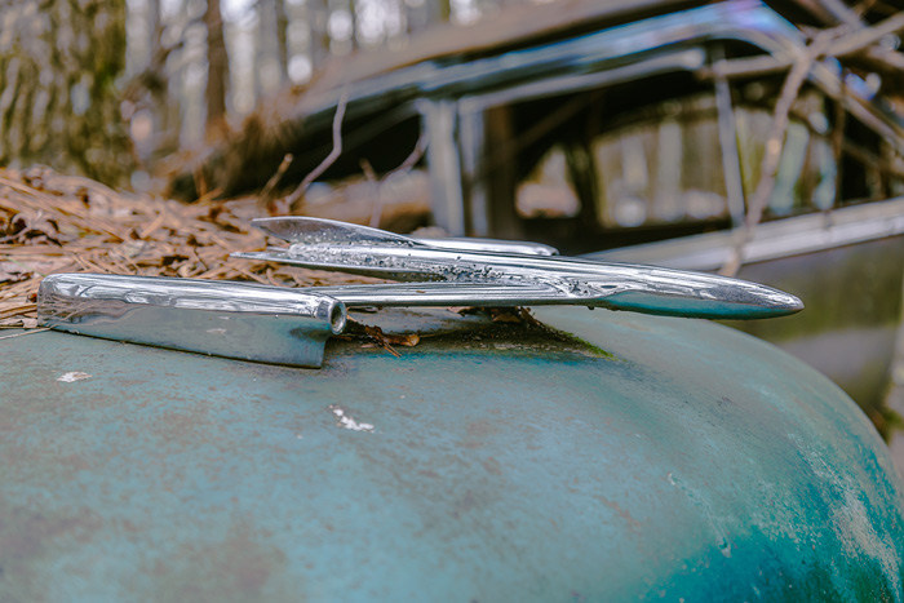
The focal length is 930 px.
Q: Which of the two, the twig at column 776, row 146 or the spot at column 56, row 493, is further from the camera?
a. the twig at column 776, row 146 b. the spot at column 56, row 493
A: a
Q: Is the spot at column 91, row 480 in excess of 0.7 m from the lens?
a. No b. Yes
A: a
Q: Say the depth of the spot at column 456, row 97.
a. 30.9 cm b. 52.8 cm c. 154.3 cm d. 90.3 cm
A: c
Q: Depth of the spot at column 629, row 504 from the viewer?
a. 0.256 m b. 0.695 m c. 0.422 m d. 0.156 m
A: c
